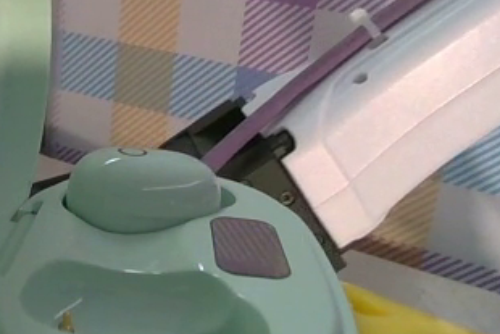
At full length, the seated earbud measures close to two centimetres.
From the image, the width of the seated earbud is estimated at one centimetre.
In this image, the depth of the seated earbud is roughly eight centimetres.
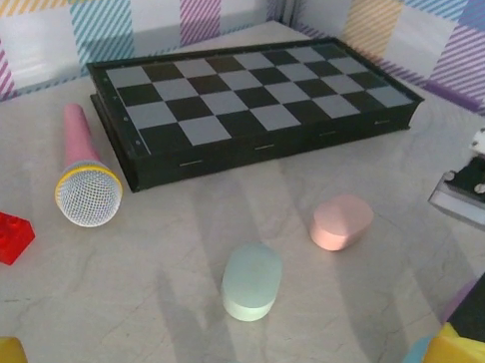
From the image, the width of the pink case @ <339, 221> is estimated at four centimetres.
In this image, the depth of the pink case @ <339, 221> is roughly thirty-three centimetres.
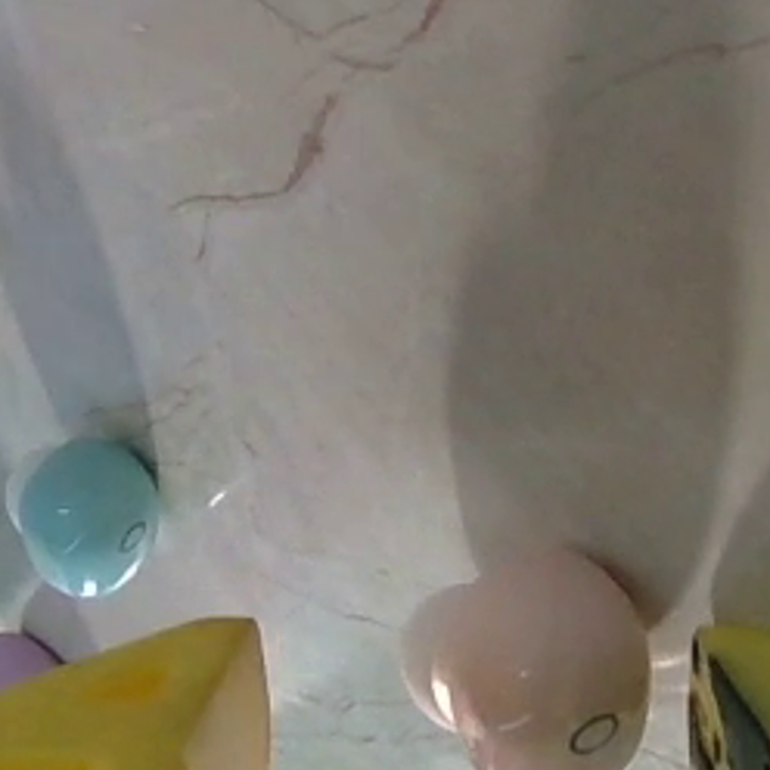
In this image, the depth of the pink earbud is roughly nine centimetres.
